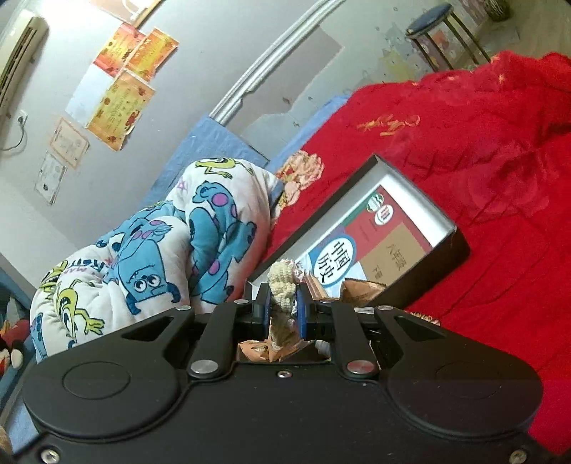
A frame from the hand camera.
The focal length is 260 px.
**Question:** When you look at this picture and think about how far things are from the camera, which would you say is nearer, the spot at pixel (x=378, y=46) or the spot at pixel (x=301, y=316)? Reply in plain English.
**Answer:** The spot at pixel (x=301, y=316) is nearer.

**Question:** In this image, is the spot at pixel (x=511, y=263) over 30 cm away from the camera?
**Answer:** No

**Question:** distance camera the spot at pixel (x=252, y=84)
Report lengths in centimeters. No need to be exact. Reply in plain English.
**Answer:** Estimated at 115 cm.

**Question:** how far is it the spot at pixel (x=181, y=157) to the spot at pixel (x=378, y=46)
Report lengths in centimeters. No need to be exact. Reply in plain English.
**Answer:** It's about 119 cm.

